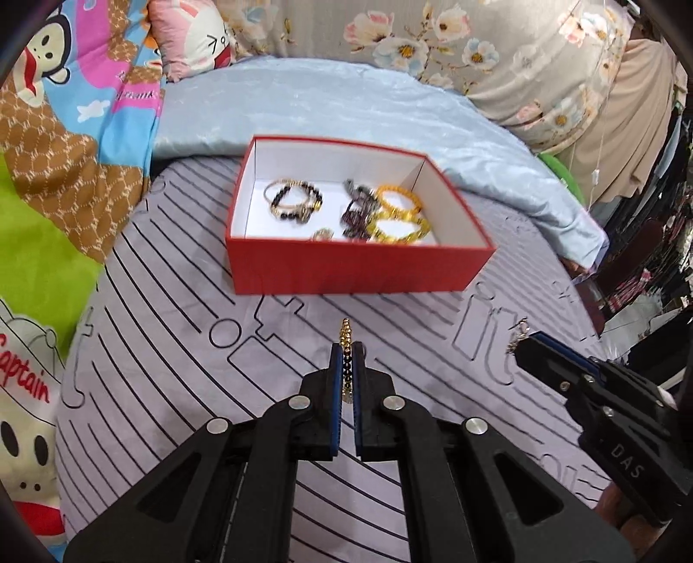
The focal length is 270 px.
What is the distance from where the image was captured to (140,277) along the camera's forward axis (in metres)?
0.19

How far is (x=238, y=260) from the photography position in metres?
0.17

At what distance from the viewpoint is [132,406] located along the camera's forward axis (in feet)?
0.42

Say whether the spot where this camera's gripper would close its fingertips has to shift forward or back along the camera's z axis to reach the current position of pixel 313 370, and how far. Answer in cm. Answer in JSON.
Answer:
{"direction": "forward", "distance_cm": 5.6}

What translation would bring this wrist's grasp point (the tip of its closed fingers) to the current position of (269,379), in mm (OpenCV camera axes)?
(-55, 35, 44)

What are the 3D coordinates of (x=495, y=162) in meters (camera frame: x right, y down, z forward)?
(0.344, -0.276, 0.505)

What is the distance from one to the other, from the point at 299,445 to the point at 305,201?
274 millimetres

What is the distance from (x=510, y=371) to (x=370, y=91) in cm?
78.5

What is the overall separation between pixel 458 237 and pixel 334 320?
6.45 inches

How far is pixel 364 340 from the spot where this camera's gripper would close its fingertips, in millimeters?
81

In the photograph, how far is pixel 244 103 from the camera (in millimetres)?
391

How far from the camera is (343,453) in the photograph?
0.15 meters

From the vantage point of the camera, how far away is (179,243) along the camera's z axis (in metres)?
0.22

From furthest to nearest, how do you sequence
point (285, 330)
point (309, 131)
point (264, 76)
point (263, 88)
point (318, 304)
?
point (264, 76) > point (263, 88) > point (309, 131) > point (318, 304) > point (285, 330)

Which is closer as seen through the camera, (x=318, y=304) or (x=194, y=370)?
(x=194, y=370)

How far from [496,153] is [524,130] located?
2.121 ft

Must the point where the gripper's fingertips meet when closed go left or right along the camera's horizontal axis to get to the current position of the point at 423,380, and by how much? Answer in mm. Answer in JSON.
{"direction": "right", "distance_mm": 62}

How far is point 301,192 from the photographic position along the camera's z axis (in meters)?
0.31

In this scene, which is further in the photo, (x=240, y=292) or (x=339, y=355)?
(x=240, y=292)

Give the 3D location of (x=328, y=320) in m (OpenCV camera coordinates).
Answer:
(-0.015, 0.032, 0.214)

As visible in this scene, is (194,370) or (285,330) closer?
(194,370)

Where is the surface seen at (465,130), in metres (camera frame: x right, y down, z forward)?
(0.341, -0.434, 0.623)

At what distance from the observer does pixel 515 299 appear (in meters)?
0.28

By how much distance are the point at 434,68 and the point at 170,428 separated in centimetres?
130.1

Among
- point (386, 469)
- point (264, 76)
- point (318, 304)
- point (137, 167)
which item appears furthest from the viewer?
point (264, 76)

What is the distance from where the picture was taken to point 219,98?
398 mm

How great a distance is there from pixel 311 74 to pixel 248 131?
1.814 ft
